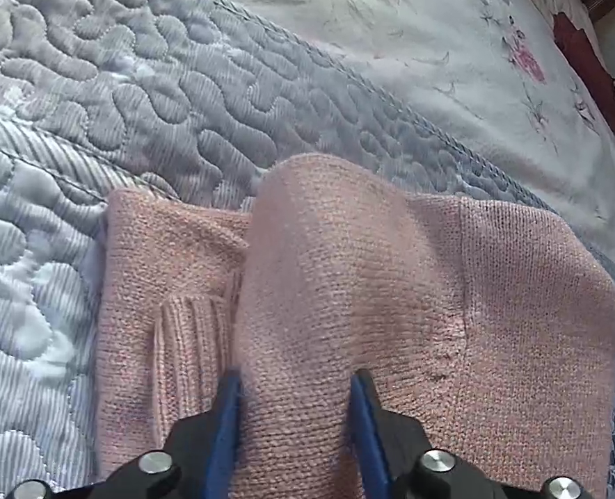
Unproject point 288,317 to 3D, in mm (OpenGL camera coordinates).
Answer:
(-6, -20, -123)

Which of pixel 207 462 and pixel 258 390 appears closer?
pixel 207 462

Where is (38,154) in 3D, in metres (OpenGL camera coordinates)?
(-0.105, 0.039, -0.141)

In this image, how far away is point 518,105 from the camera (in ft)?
1.563

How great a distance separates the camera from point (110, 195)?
15.6 centimetres

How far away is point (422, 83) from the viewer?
348 mm

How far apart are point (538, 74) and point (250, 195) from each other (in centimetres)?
62.2

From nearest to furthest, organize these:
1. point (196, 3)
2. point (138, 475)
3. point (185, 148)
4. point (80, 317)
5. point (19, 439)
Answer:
point (138, 475), point (19, 439), point (80, 317), point (185, 148), point (196, 3)

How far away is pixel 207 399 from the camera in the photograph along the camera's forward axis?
4.93 inches

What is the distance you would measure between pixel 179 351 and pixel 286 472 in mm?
54

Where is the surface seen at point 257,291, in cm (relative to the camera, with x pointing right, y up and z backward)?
(-1.6, -1.3, -13.3)

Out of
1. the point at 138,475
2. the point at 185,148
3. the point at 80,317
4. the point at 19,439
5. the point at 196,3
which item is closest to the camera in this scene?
the point at 138,475

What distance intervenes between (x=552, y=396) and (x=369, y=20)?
0.333 meters

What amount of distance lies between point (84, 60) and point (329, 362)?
0.174m

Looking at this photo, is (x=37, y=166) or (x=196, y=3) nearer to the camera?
(x=37, y=166)

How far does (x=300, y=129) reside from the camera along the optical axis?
24.2 centimetres

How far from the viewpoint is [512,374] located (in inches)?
5.79

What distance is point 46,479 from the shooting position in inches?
4.18

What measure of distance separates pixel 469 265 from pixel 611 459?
1.135 feet

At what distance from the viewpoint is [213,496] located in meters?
0.071

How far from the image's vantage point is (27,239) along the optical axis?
0.133 m

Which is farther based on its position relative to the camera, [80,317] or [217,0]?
[217,0]
